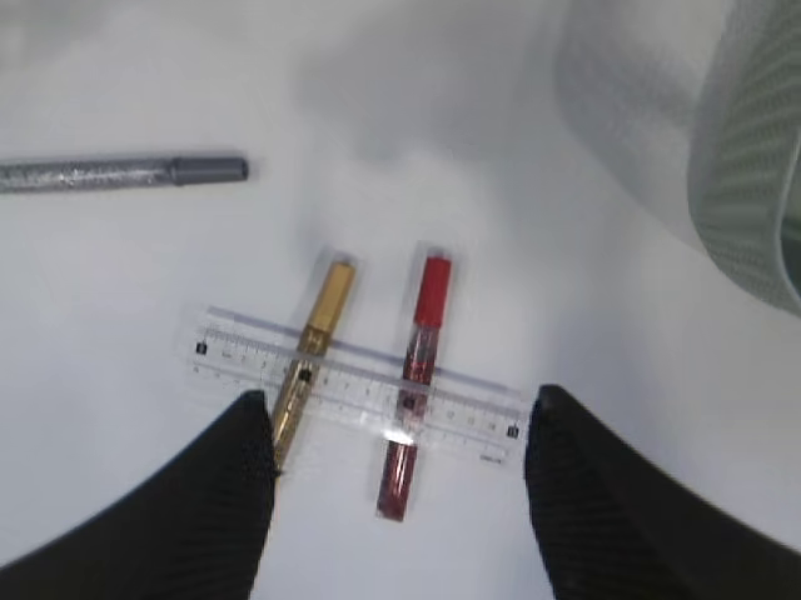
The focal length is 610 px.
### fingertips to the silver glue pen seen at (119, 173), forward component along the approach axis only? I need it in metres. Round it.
0.19 m.

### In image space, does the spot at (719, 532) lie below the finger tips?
Yes.

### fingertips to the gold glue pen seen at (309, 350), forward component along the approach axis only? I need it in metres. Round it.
0.15 m.

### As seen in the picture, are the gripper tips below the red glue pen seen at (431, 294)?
Yes.

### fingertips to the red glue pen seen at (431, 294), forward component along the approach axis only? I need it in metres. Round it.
0.16 m.

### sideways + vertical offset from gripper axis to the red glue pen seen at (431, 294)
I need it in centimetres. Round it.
Right 2 cm, then down 5 cm.

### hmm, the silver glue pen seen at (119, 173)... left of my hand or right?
Left.

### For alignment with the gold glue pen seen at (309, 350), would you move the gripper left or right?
Left.

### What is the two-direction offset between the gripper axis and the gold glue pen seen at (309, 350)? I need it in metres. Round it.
Left 0.04 m, then down 0.08 m.

